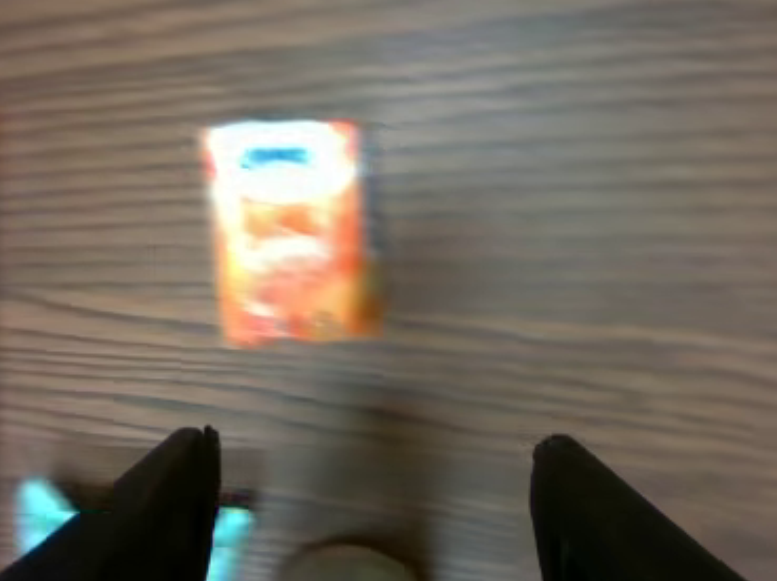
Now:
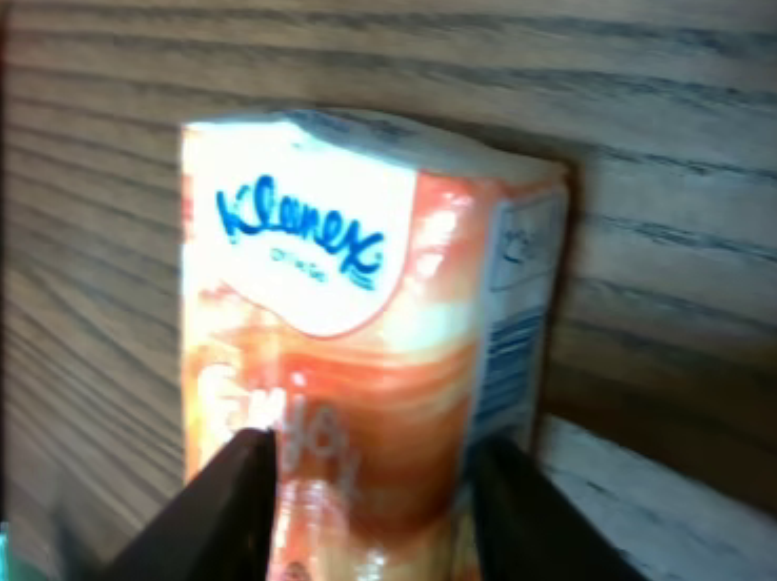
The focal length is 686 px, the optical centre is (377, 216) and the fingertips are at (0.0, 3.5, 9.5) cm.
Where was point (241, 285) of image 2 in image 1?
[251, 194]
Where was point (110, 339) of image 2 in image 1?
[105, 313]
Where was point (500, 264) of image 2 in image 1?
[362, 153]
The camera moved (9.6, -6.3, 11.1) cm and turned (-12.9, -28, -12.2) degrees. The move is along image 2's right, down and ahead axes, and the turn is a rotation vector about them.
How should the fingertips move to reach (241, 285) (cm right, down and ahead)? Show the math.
In image 1: (251, 194)
Lens distortion: small
With the camera's turn undone = (251, 194) rotated by (12.9, 28, 12.2) degrees = (621, 40)
Parallax in x = 621 - 241 = 380 px
Pixels from centre = 621 - 377 = 244 px
Depth = (focal length * move right - pixels from centre * move ahead) / parallax = (686 * 9.6 - 244 * 11.1) / 380 = (6585.6 - 2708.4) / 380 = 3877.2 / 380 = 10.2 cm
Right of the camera = (x - centre x) * depth / focal length = (241 - 377) * 10.2 / 686 = -2.0 cm
Down from the camera = (y - centre y) * depth / focal length = (285 - 216) * 10.2 / 686 = 1.0 cm
Offset = (right, down, depth) - fingertips = (-2.0, 1.0, 10.2) - (0.0, 3.5, 9.5) = (-2.0, -2.5, 0.7) cm
Between the fingers? no
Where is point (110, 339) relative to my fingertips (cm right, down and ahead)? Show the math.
In image 1: (105, 313)
Lens distortion: small
With the camera's turn undone = (105, 313) rotated by (12.9, 28, 12.2) degrees = (456, 134)
Parallax in x = 456 - 110 = 346 px
Pixels from centre = 456 - 377 = 79 px
Depth = (focal length * move right - pixels from centre * move ahead) / parallax = (686 * 9.6 - 79 * 11.1) / 346 = (6585.6 - 876.9) / 346 = 5708.7 / 346 = 16.5 cm
Right of the camera = (x - centre x) * depth / focal length = (110 - 377) * 16.5 / 686 = -6.4 cm
Down from the camera = (y - centre y) * depth / focal length = (339 - 216) * 16.5 / 686 = 3.0 cm
Offset = (right, down, depth) - fingertips = (-6.4, 3.0, 16.5) - (0.0, 3.5, 9.5) = (-6.4, -0.5, 7.0) cm
Between the fingers? no
